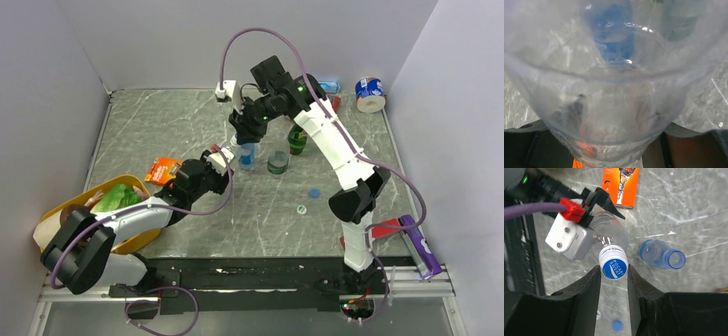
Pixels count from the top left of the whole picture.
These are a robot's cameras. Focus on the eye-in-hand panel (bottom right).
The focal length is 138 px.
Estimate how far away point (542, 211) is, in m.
0.106
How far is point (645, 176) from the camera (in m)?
0.410
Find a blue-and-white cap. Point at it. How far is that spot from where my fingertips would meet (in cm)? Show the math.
Where the fingertips would meet: pixel (613, 268), depth ≈ 14.9 cm
Blue-and-white cap: pixel (613, 264), depth ≈ 13.7 cm
Forward = object depth - fingertip depth = 13.7 - 14.9 = -1.2 cm
Right of the fingertips ≈ 0.0 cm
Down from the fingertips ≈ -0.5 cm
Total distance = √(forward² + right² + down²) = √((-1.2)² + 0.0² + (-0.5)²) = 1.3 cm
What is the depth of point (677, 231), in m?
0.426
